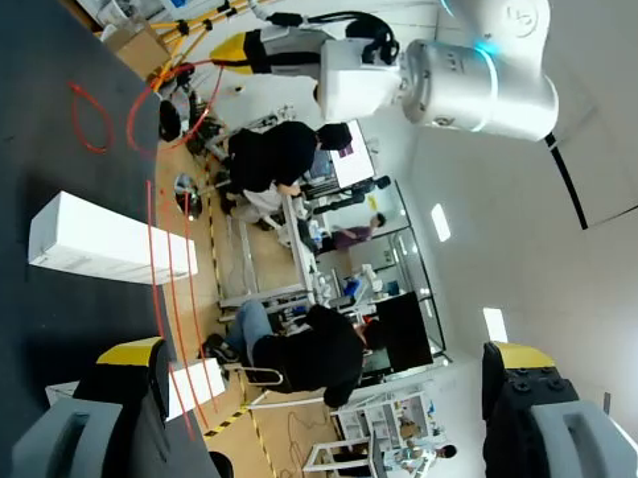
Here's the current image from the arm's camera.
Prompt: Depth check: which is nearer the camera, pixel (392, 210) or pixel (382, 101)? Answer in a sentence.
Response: Of pixel (392, 210) and pixel (382, 101), the one in front from the camera's view is pixel (382, 101).

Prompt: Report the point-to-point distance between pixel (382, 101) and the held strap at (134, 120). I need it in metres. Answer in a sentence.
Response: In the real scene, pixel (382, 101) and the held strap at (134, 120) are separated by 0.55 m, point to point.

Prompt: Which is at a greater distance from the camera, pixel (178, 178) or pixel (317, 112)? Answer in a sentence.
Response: Between pixel (178, 178) and pixel (317, 112), the object deeper in the scene is pixel (317, 112).

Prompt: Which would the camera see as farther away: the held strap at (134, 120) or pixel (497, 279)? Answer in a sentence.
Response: Of the held strap at (134, 120) and pixel (497, 279), the more remote from the camera is pixel (497, 279).

